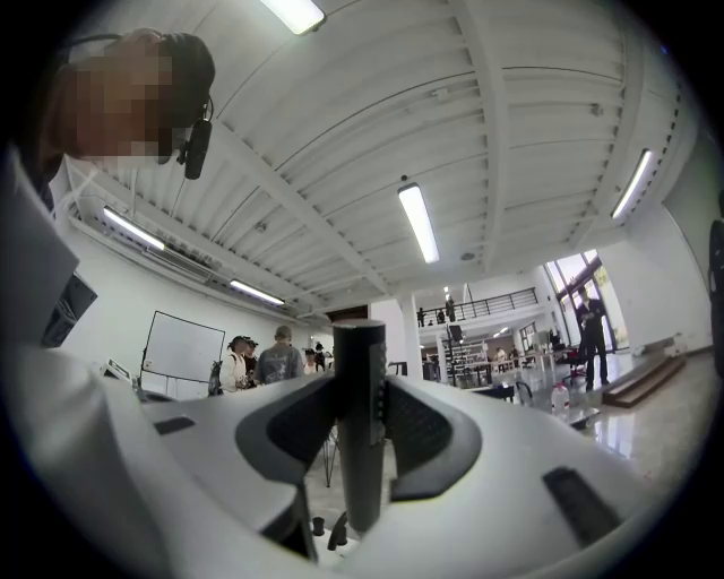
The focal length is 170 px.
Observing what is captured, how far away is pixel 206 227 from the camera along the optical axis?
1879 millimetres

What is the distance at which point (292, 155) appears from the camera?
4.029ft

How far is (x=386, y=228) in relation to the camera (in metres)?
2.138

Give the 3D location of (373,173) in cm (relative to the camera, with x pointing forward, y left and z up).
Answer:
(143.9, -13.3, 108.0)

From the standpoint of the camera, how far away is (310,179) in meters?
1.470

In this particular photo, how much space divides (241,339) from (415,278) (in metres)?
3.220

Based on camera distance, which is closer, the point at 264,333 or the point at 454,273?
the point at 454,273

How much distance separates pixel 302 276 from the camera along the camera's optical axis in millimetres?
3290

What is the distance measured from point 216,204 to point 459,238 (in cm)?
327.7

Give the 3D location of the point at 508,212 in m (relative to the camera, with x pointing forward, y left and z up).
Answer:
(1.685, -1.932, 0.976)

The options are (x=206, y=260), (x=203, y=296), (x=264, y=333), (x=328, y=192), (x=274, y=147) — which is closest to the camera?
(x=274, y=147)

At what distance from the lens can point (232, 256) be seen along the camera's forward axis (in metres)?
2.438

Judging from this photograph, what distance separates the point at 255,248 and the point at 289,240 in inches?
25.81

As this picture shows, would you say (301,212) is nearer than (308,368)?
Yes

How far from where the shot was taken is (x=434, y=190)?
1.574m

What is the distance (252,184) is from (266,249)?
1181mm

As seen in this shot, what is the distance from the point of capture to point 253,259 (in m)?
2.684
